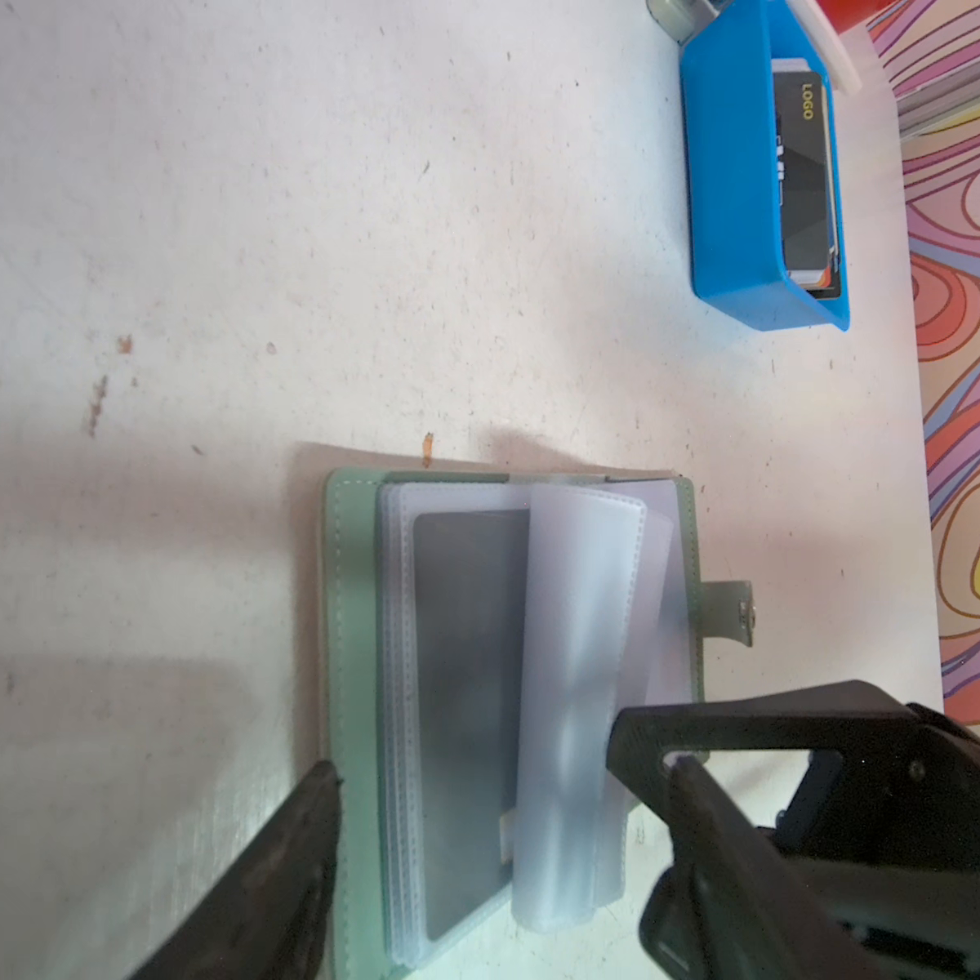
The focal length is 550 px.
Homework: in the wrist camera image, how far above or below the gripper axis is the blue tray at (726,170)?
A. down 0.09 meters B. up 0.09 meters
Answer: B.
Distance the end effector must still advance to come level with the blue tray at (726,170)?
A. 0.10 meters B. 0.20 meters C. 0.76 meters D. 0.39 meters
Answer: B.
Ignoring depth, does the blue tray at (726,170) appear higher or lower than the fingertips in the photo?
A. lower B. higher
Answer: B.
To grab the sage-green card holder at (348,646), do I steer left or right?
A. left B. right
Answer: A.
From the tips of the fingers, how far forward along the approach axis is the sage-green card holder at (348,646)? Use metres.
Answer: 0.03 meters
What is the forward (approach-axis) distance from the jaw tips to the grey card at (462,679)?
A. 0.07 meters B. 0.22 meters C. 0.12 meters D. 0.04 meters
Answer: D.
